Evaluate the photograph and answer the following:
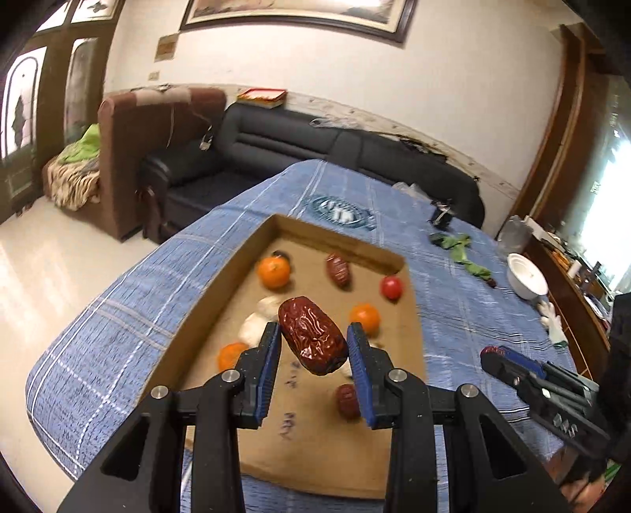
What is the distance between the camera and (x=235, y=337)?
20.6 cm

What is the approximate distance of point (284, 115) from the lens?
130.0cm

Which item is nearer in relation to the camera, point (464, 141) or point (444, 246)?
point (444, 246)

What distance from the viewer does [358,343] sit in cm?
10.1

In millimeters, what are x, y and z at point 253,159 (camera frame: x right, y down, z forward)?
(-370, -642, 1343)

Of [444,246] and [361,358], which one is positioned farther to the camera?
[444,246]

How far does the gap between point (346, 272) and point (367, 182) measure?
1.618 ft

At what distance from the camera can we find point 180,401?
6.6 centimetres

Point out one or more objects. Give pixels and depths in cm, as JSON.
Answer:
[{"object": "small red fruit", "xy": [391, 287], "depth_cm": 30.1}, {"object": "brown armchair", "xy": [129, 130], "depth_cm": 84.9}, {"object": "shallow cardboard tray", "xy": [236, 272], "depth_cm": 25.0}, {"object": "black sofa", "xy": [276, 146], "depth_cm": 133.8}, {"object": "wrinkled red date", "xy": [311, 336], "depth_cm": 11.0}]

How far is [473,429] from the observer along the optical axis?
47mm

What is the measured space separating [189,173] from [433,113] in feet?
5.092

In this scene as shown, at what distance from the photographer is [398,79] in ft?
3.802

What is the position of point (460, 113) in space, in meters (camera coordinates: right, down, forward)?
(0.967, -1.004, 1.157)

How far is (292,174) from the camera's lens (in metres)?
0.569

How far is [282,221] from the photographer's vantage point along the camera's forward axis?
33.6 cm

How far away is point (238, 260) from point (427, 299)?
0.893 ft

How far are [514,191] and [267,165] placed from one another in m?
1.755
